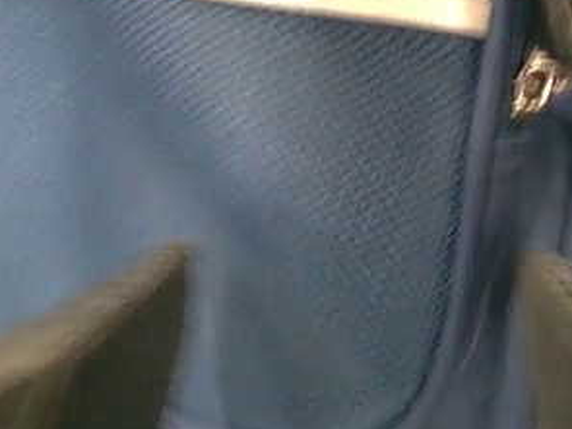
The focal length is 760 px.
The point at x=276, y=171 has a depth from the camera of 158 mm.
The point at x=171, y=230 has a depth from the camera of 177 mm.
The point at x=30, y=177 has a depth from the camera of 194 mm.
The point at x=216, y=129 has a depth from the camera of 164 mm.
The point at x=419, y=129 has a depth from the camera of 144 mm.
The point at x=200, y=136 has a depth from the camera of 167 mm.
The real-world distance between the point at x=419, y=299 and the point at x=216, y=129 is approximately 56 mm.
